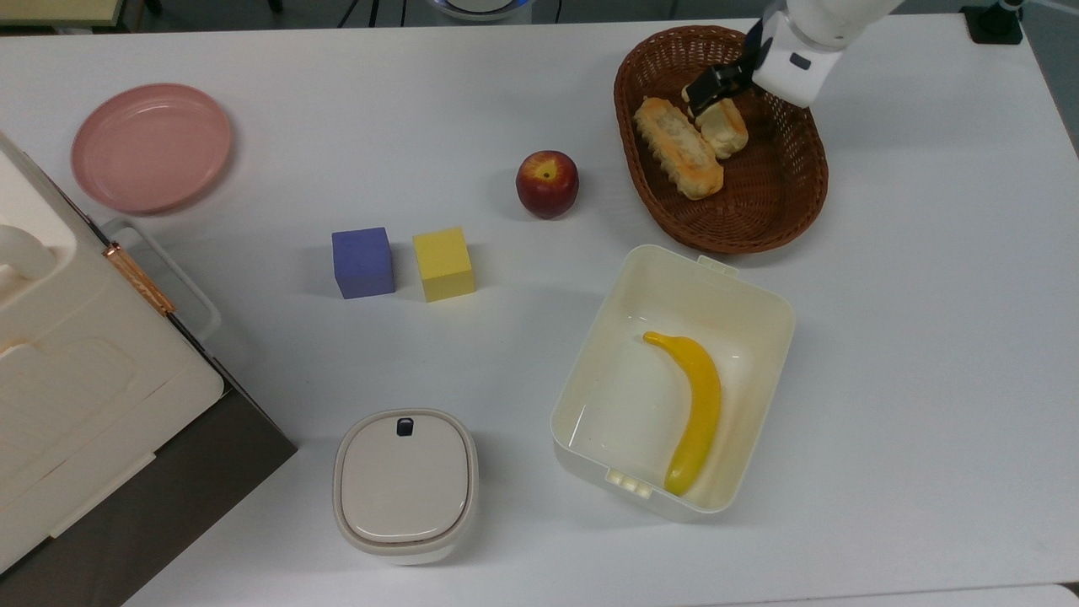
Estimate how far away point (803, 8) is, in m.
0.70
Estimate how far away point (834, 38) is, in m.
0.71
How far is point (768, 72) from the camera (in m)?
0.73
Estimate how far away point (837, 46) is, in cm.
72.6
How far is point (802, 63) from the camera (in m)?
0.73
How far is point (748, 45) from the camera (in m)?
0.81
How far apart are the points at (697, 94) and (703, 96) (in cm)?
1.7
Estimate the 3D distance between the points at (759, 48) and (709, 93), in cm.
7.4
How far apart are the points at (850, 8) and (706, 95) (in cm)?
20.4
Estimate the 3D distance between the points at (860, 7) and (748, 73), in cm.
17.8
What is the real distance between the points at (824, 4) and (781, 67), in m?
0.07
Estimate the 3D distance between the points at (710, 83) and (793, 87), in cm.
12.3
